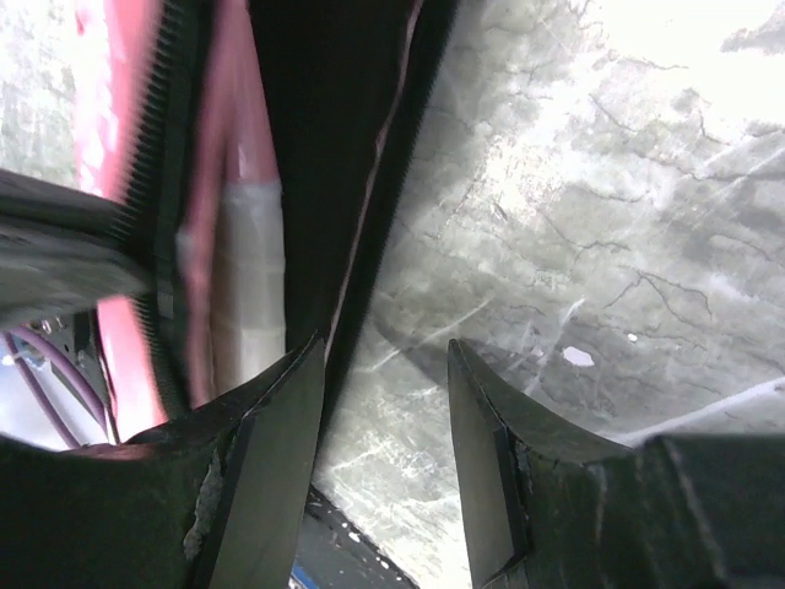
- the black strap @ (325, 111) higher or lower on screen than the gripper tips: higher
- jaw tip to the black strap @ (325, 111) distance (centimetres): 7
